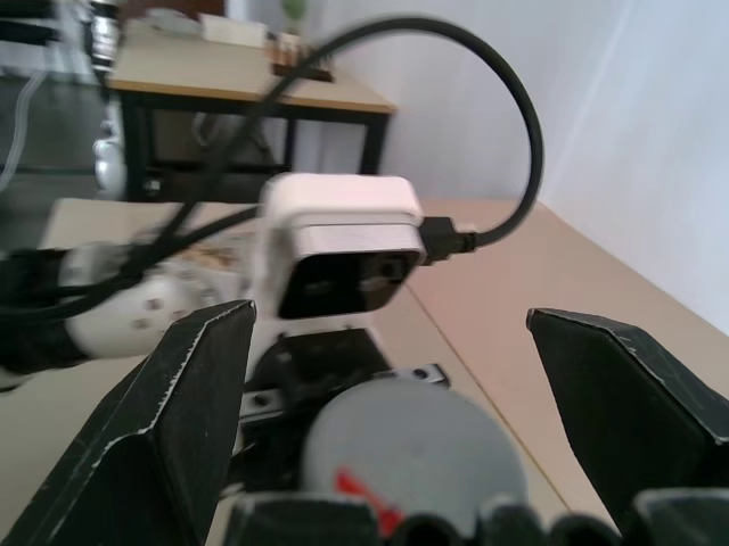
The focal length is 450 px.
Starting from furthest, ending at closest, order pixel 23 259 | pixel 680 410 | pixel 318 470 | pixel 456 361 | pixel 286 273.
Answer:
pixel 456 361 → pixel 23 259 → pixel 286 273 → pixel 318 470 → pixel 680 410

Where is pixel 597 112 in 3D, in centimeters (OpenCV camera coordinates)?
(37.9, -25.6, 70.5)

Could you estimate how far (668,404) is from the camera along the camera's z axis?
0.206 feet

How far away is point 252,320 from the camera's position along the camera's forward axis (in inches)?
3.95

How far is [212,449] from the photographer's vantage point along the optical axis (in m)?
0.07

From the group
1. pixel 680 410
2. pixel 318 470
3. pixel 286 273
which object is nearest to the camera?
pixel 680 410

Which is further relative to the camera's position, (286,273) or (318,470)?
(286,273)

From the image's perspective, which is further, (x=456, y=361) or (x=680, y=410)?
(x=456, y=361)

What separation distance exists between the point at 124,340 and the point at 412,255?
16.4 centimetres

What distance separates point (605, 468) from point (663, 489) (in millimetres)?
13

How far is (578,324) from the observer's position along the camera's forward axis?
83mm

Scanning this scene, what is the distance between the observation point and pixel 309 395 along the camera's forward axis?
0.478ft

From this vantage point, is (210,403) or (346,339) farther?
(346,339)

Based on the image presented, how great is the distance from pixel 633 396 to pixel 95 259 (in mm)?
230

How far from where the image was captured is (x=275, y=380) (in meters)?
0.15

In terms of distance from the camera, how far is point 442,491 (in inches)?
3.59

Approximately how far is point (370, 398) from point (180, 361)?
0.05m

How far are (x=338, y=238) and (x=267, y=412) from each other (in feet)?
0.21

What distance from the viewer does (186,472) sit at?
6.4 centimetres

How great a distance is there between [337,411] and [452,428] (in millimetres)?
27

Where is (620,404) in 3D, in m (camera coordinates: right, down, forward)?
(0.042, 0.021, 0.072)

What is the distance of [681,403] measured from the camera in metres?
0.06

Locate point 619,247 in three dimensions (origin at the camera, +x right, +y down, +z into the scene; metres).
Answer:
(0.399, -0.040, 0.683)
